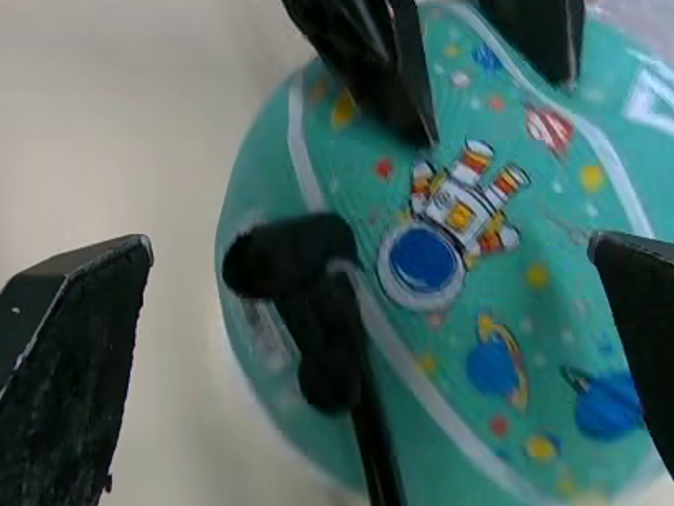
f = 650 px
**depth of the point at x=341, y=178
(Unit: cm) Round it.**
15 centimetres

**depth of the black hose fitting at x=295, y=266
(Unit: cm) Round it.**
12 centimetres

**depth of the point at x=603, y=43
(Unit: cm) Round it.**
17 centimetres

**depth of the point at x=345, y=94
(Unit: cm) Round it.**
15 centimetres

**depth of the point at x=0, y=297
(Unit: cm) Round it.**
7 centimetres

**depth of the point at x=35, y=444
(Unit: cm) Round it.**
7 centimetres

